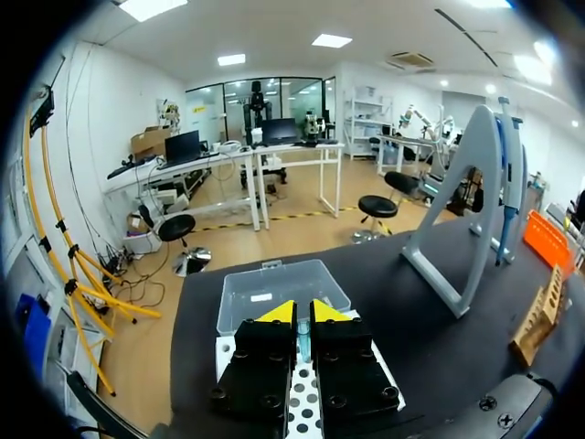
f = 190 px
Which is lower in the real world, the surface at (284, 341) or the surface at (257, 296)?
It's the surface at (257, 296).
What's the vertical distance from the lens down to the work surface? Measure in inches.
The camera is at 8.5 in.
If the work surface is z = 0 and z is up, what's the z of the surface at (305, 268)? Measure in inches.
Its height is 1.4 in.
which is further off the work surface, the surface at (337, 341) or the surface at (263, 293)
It's the surface at (337, 341).
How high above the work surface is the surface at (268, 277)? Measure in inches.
It's 1.3 in up.
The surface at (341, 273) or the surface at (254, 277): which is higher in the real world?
It's the surface at (254, 277).
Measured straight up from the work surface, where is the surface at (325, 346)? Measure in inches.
Its height is 5.4 in.
